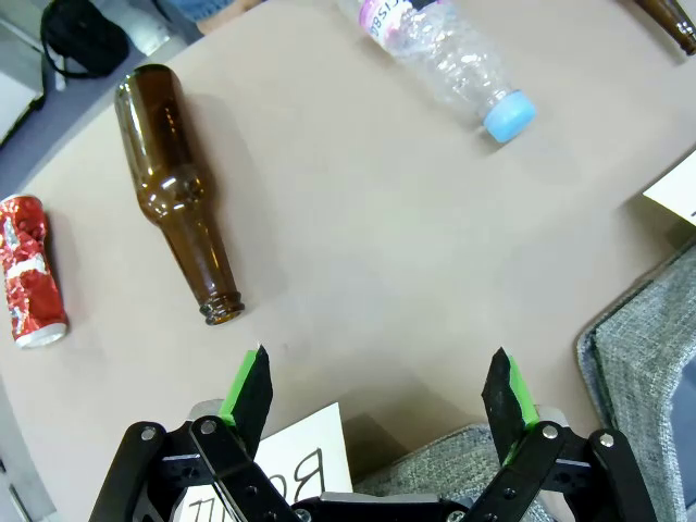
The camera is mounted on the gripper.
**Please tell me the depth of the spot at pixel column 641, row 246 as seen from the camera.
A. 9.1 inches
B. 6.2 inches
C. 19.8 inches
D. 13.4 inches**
A.

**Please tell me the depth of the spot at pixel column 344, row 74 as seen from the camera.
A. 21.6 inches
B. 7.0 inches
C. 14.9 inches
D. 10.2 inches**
D.

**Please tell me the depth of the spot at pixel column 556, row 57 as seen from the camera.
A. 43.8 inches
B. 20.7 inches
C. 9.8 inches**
C.

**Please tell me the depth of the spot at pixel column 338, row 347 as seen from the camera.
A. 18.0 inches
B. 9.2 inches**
B.

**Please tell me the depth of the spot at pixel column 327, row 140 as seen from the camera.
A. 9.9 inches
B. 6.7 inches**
A.

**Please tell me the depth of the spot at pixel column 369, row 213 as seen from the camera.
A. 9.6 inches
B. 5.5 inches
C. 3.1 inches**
A.

